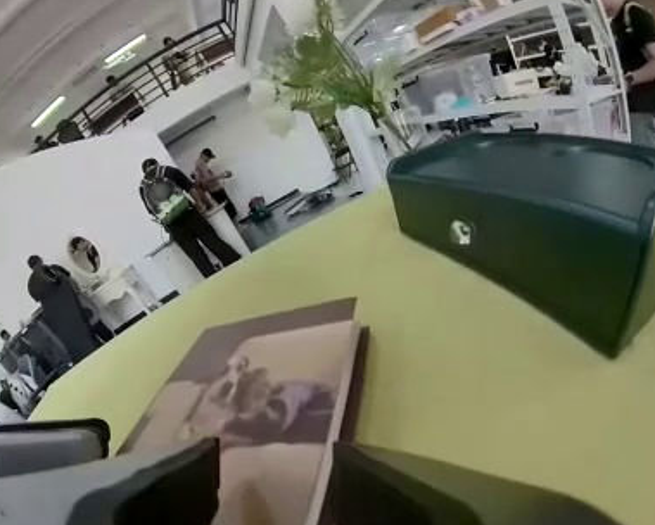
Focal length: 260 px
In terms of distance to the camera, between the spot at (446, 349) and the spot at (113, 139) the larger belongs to the spot at (113, 139).
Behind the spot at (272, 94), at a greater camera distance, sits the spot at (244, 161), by 4.8 meters.
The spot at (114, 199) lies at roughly 2.5 meters from the camera.
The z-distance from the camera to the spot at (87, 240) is 2.5 meters.
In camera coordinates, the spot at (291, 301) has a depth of 0.3 meters.
